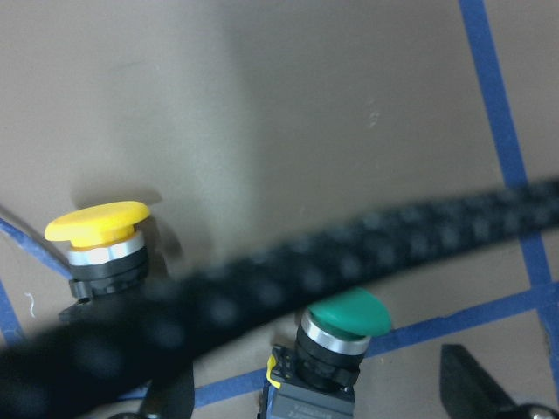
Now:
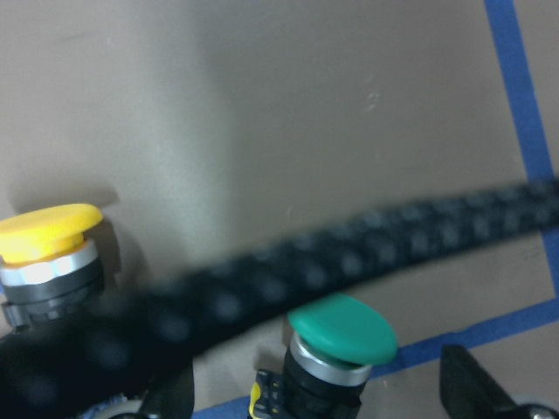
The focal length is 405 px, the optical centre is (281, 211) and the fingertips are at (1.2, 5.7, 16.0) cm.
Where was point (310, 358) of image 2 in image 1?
[318, 331]
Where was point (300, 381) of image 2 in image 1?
[309, 350]
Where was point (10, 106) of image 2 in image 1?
[74, 120]
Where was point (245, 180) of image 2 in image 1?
[266, 184]
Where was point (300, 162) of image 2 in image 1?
[312, 170]
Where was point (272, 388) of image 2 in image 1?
[286, 360]
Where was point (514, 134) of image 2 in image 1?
[493, 148]
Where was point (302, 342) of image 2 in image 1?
[312, 318]
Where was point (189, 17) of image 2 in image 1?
[223, 50]
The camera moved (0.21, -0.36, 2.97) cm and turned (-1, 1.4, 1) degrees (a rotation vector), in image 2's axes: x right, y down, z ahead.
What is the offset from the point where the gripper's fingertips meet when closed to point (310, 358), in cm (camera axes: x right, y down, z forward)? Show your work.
Same point in image 1: (318, 331)
Lens distortion: small
With the camera's turn undone = (318, 331) rotated by (1, -1.4, -1) degrees = (310, 323)
Disparity in y = 323 − 358 = -35 px
Pixels from centre = 323 − 211 = 112 px
Depth = (focal length × move down − pixels from centre × move ahead) ÷ disparity = (405 × (-0.36) − 112 × 2.97) ÷ (-35) = (-145.8 − 332.64) ÷ (-35) = -478.44 ÷ (-35) = 13.7 cm
Right of the camera = (x − centre x) × depth ÷ focal length = (310 − 281) × 13.7 ÷ 405 = 1.0 cm
Down from the camera = (y − centre y) × depth ÷ focal length = (358 − 211) × 13.7 ÷ 405 = 5.0 cm
From the fingertips = (right, down, depth) − fingertips = (1.0, 5.0, 13.7) − (1.2, 5.7, 16.0) = (-0.2, -0.7, -2.3) cm
Is that point where the fingertips would close? maybe
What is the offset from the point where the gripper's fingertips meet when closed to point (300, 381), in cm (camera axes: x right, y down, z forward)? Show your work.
Same point in image 1: (309, 350)
Lens distortion: small
With the camera's turn undone = (309, 350) rotated by (1, -1.4, -1) degrees = (301, 342)
Disparity in y = 342 − 381 = -39 px
Pixels from centre = 342 − 211 = 131 px
Depth = (focal length × move down − pixels from centre × move ahead) ÷ disparity = (405 × (-0.36) − 131 × 2.97) ÷ (-39) = (-145.8 − 389.07) ÷ (-39) = -534.87 ÷ (-39) = 13.7 cm
Right of the camera = (x − centre x) × depth ÷ focal length = (300 − 281) × 13.7 ÷ 405 = 0.6 cm
Down from the camera = (y − centre y) × depth ÷ focal length = (381 − 211) × 13.7 ÷ 405 = 5.8 cm
From the fingertips = (right, down, depth) − fingertips = (0.6, 5.8, 13.7) − (1.2, 5.7, 16.0) = (-0.6, 0.1, -2.3) cm
Is that point where the fingertips would close? yes
